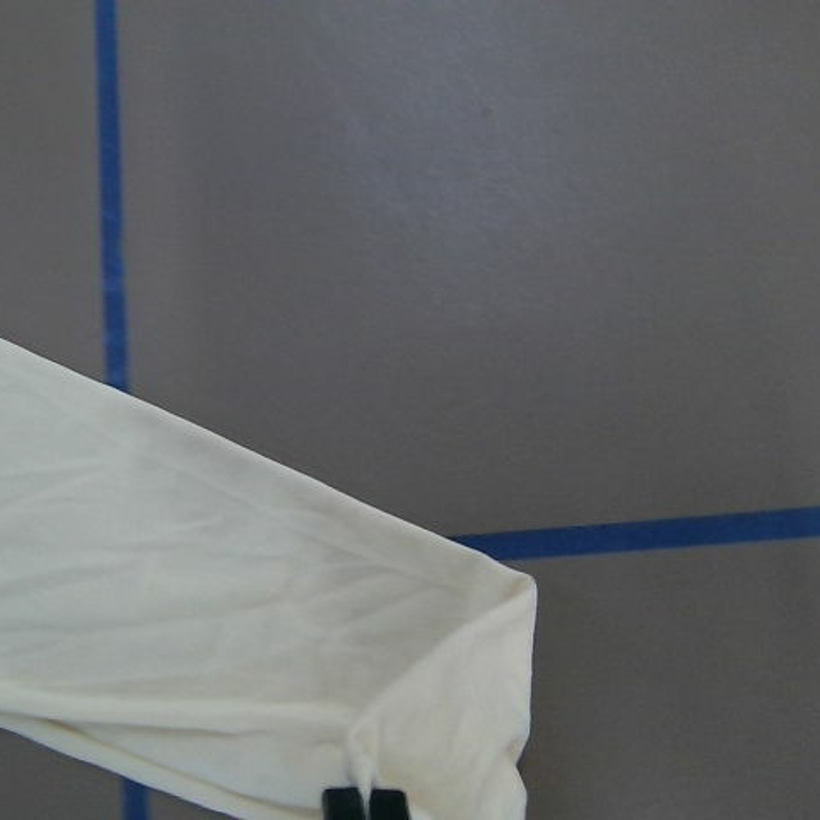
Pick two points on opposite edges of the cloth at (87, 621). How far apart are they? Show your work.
Real span ≈ 13.3 cm
Endpoints: (34, 738), (181, 419)
Span in the image = √((181 - 34)² + (738 - 419)²) = 351 px
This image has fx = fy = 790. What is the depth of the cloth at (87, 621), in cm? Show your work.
Depth = focal length · real span / span in the image = 790 · 13.3 / 351 = 29.9 cm
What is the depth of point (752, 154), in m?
0.294
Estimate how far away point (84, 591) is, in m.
0.305
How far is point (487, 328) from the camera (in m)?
0.301
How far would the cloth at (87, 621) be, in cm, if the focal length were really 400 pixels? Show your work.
Depth = focal length · real span / span in the image = 400 · 13.3 / 351 = 15.2 cm
